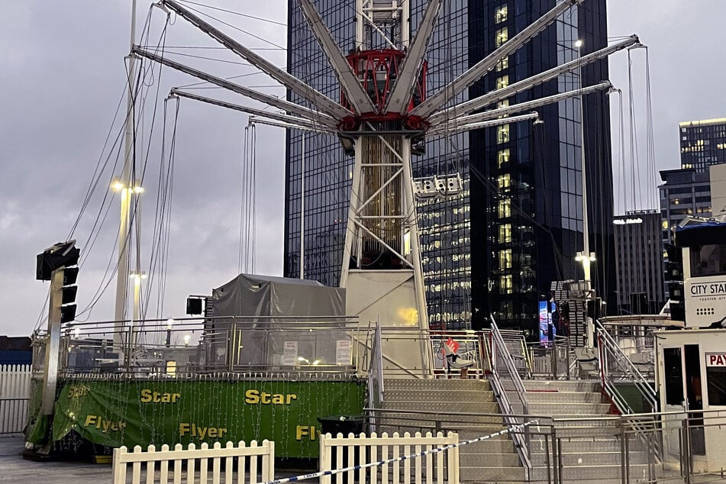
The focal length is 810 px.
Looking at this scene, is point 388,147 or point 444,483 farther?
point 388,147

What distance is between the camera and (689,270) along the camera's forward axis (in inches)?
655

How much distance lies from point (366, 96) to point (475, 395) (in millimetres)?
11543

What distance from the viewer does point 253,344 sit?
17.8 metres

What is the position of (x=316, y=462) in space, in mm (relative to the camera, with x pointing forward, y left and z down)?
(17688, 1018, 4812)

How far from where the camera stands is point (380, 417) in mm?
13883

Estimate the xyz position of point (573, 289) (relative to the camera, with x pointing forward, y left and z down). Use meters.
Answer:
(30.94, -8.05, 1.82)

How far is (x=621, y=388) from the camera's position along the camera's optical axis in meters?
18.1

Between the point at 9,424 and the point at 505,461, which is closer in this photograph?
the point at 505,461

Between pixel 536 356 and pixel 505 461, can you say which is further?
pixel 536 356

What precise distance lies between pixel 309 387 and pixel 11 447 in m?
10.5

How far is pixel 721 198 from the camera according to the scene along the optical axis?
19.9 m

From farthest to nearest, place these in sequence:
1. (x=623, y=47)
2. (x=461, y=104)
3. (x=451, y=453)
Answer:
(x=461, y=104) > (x=623, y=47) > (x=451, y=453)

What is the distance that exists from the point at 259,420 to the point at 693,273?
376 inches

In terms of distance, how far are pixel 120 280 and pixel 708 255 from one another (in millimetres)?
18036

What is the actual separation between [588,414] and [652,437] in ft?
12.3

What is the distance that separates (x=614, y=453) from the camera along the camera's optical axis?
1304 centimetres

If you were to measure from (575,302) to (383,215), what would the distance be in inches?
376

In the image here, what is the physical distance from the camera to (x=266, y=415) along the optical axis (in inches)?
684

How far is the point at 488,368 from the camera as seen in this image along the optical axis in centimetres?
1734

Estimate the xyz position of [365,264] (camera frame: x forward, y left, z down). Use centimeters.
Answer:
(2566, -7, 71)

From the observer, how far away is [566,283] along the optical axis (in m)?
31.8

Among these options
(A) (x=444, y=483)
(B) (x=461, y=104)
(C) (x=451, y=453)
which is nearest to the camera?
(C) (x=451, y=453)
